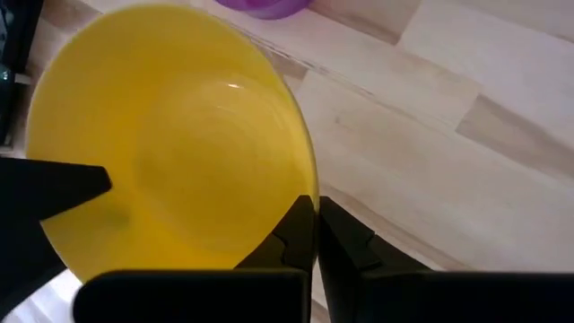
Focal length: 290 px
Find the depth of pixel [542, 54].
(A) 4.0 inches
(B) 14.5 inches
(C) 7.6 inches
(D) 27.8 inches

C

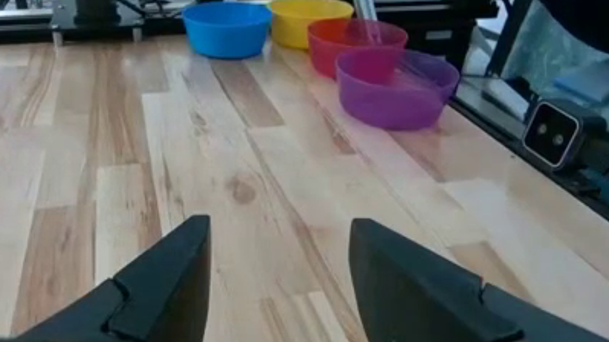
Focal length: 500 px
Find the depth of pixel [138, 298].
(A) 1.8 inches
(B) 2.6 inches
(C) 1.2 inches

B

